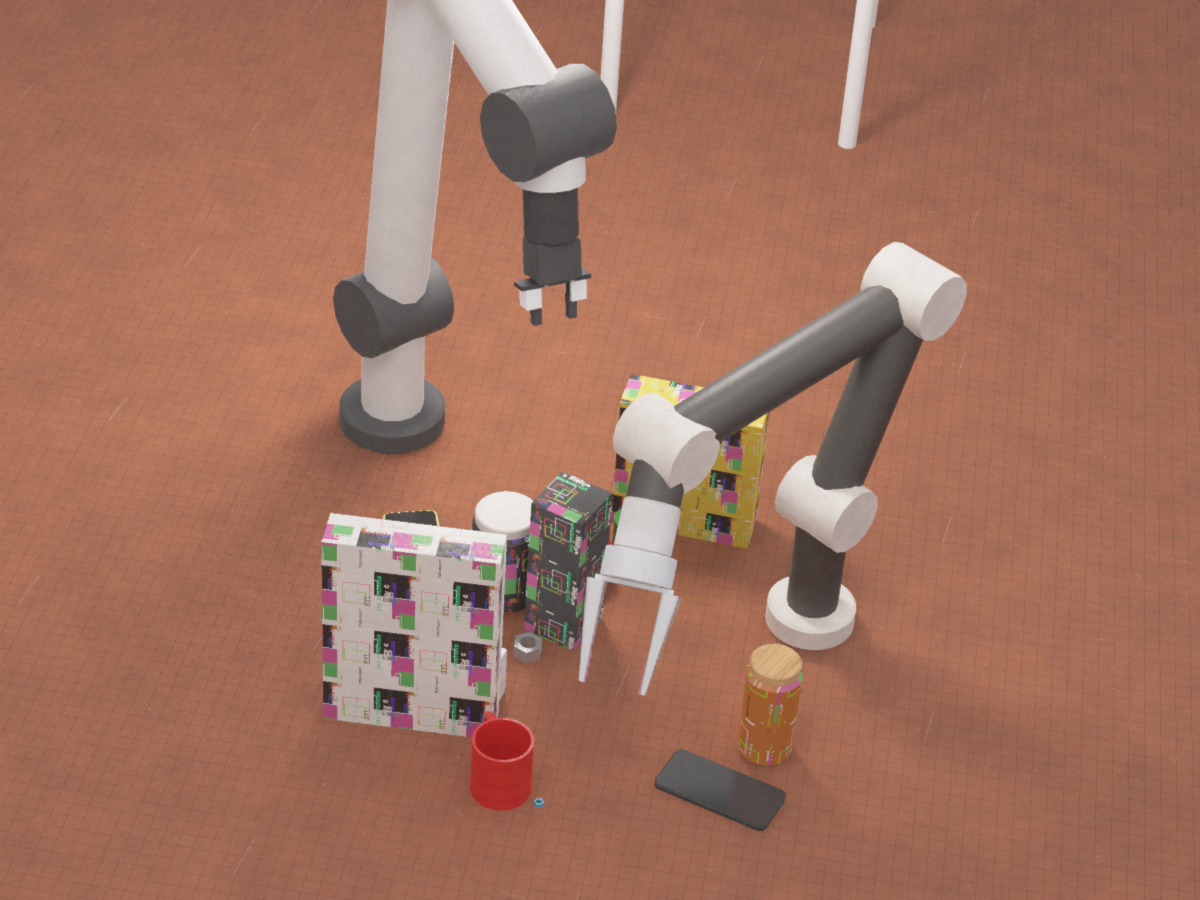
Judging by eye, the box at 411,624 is three hundred five centimetres from the camera.
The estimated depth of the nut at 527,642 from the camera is three hundred twenty-seven centimetres.
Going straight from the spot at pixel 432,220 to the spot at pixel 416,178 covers nine centimetres.
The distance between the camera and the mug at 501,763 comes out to three hundred one centimetres.
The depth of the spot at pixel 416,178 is three hundred twenty-nine centimetres.
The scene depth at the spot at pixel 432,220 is three hundred thirty-six centimetres.
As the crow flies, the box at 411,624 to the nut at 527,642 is twenty-six centimetres.
